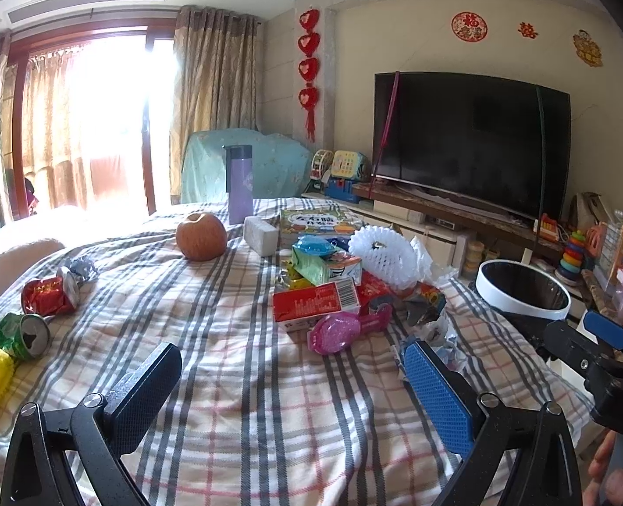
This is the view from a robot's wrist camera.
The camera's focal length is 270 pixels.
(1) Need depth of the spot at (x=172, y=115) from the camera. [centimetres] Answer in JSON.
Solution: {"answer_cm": 192.7}
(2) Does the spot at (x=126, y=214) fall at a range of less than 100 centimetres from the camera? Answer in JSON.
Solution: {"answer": false}
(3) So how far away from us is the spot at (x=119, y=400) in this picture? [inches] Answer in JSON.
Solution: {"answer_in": 2.2}
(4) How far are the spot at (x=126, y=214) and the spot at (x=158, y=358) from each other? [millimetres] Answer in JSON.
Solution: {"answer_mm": 3491}
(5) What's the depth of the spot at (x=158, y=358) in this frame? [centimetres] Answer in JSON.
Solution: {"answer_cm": 8.3}
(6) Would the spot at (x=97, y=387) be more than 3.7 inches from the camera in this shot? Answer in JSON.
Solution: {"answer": true}
